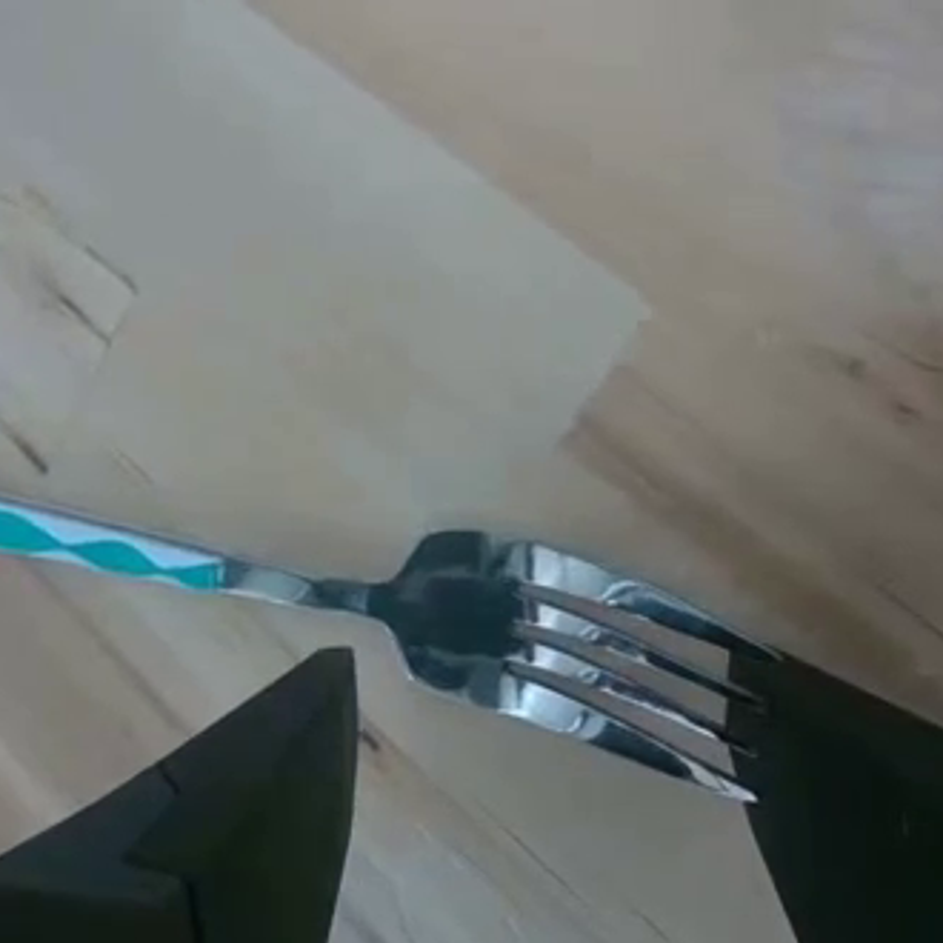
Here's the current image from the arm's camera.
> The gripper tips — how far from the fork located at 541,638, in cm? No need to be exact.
1
